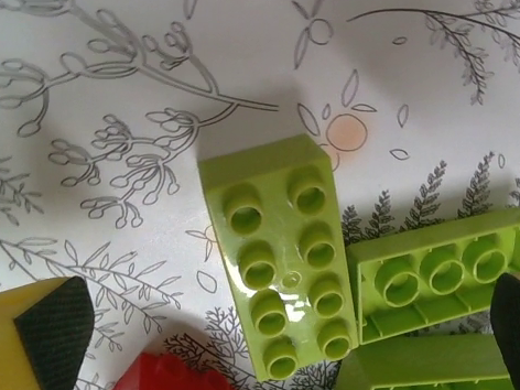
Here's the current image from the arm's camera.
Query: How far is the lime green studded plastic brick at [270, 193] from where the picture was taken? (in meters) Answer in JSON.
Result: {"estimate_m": 0.107}
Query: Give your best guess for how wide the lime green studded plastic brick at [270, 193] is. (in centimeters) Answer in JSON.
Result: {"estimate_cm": 3.3}
